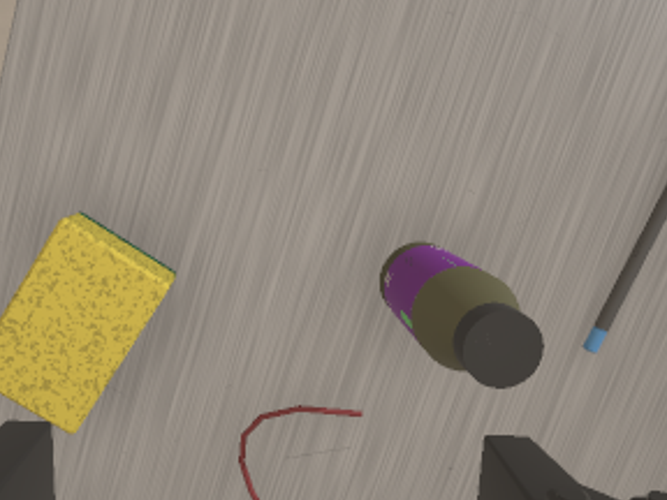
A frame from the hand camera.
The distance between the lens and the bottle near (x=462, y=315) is 27 centimeters.
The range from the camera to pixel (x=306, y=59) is 37 centimeters.
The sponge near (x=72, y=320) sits 33 centimeters from the camera.
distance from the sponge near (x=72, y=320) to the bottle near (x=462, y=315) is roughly 19 centimeters
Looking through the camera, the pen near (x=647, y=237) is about 39 centimeters away.
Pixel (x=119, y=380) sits 38 centimeters from the camera.
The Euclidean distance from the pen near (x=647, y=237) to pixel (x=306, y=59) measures 21 centimeters.
